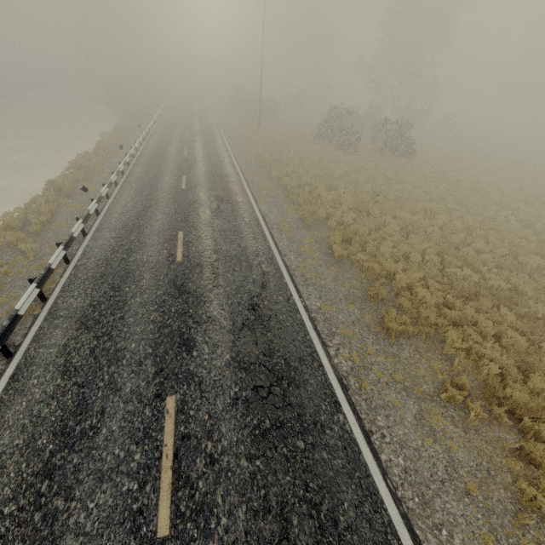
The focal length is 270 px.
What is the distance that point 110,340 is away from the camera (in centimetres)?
693

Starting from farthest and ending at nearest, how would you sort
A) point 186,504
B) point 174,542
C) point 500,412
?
1. point 500,412
2. point 186,504
3. point 174,542

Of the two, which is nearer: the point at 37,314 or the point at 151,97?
the point at 37,314

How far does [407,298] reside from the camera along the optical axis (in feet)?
29.4

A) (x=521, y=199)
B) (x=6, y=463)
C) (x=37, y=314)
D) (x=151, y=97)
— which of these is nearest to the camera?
(x=6, y=463)

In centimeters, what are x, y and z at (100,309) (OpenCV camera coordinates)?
(-491, 106, 780)

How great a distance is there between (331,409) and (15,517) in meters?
5.56

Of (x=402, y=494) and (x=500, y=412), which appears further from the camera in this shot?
(x=500, y=412)

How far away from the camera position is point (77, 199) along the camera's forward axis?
14.4m

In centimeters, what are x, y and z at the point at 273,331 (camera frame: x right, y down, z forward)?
(3, 162, 744)

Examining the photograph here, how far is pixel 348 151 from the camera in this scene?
81.1ft

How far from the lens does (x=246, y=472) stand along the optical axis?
189 inches

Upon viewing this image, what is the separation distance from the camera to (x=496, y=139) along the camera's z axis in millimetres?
32906

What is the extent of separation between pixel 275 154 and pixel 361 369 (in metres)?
20.8

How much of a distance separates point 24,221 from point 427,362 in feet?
54.9

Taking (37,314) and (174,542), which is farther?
(37,314)

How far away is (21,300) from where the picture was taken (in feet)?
22.7

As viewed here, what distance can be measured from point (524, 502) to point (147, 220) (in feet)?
46.1

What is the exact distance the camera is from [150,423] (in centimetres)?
535

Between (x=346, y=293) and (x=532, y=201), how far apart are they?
1530 cm

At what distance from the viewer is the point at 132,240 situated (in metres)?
10.8
